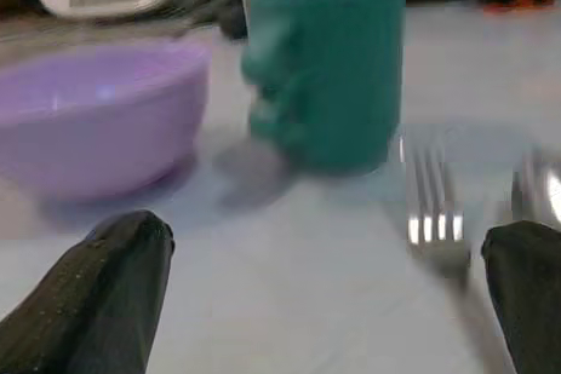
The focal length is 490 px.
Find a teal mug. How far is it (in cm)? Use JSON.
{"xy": [327, 69], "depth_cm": 21.5}
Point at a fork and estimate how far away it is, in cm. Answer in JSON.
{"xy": [433, 220], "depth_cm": 18.9}
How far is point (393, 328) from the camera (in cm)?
16.1
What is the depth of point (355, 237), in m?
0.21
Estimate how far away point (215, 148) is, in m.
0.30
